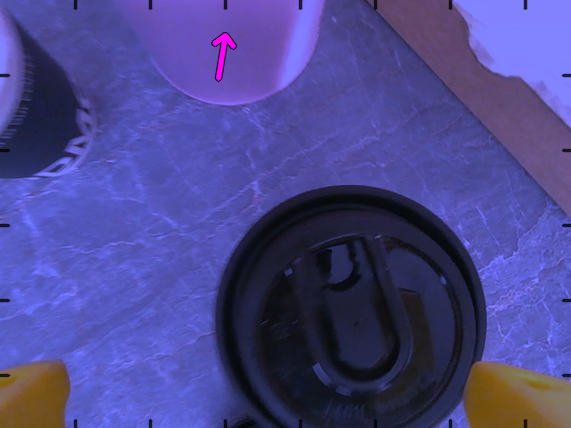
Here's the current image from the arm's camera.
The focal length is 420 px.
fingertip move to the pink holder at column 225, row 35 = 1.7 cm to the left / 6.8 cm up / 11.0 cm forward.
